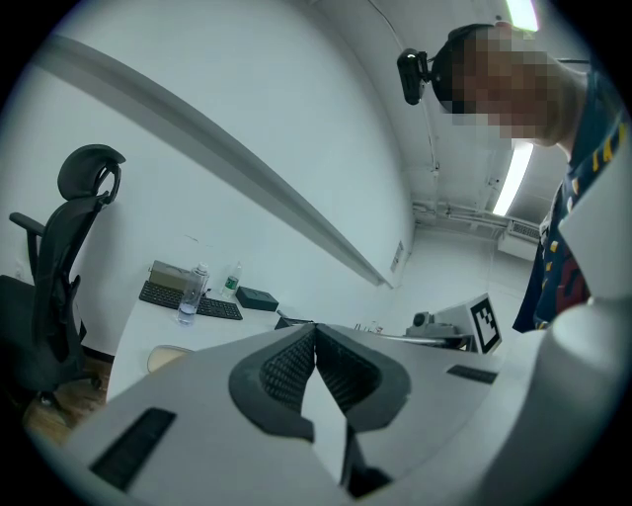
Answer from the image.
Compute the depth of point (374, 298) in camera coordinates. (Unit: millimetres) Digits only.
2495
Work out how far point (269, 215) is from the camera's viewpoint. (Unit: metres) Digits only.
0.898
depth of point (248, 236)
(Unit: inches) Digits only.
33.1
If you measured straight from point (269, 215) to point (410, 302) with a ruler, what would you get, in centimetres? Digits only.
303.0
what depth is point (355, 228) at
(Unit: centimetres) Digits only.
131.4
